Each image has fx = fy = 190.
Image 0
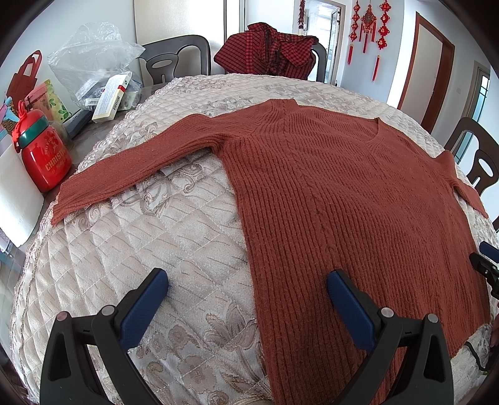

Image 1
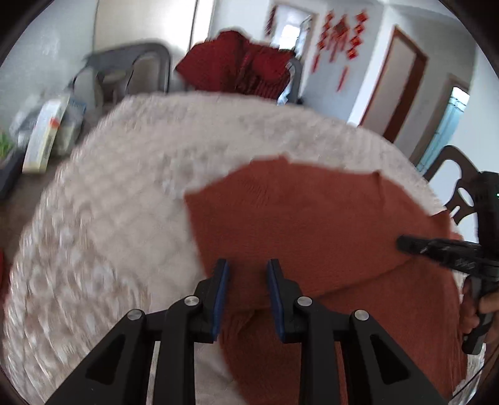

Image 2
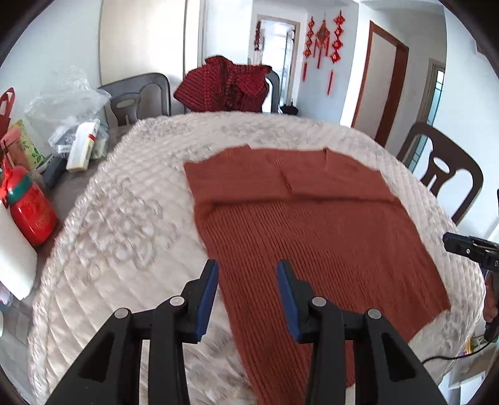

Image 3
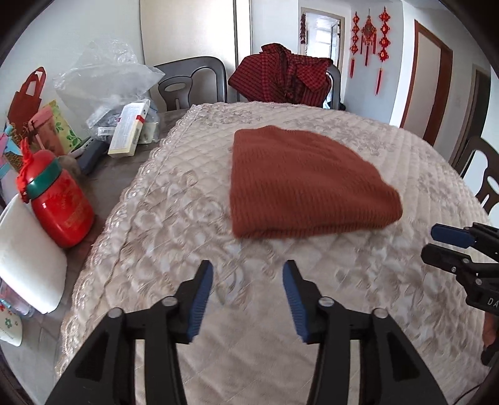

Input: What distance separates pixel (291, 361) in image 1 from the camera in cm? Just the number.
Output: 8.9
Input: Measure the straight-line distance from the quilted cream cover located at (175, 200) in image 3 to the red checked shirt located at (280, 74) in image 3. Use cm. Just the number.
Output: 70.9
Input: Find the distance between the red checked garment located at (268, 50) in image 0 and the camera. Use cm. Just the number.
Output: 56.3
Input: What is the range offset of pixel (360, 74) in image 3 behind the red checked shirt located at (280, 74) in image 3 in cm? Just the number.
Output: 134.0
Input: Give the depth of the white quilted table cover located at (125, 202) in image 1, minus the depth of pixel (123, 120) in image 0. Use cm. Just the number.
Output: -11.7
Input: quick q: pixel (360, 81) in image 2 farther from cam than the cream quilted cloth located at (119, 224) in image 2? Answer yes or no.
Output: Yes.
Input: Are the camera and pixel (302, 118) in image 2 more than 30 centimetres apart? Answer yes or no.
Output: Yes.
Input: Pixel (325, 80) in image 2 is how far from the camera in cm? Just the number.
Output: 209.6
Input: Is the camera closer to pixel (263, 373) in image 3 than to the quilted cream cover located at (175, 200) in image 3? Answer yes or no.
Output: Yes.
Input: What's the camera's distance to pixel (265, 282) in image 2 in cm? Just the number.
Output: 16.5
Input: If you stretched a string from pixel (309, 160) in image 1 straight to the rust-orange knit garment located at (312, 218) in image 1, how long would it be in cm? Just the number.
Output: 13.1
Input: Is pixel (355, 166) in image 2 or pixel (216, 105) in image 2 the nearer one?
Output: pixel (355, 166) in image 2
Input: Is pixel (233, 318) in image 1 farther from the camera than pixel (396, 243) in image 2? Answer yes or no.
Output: No.
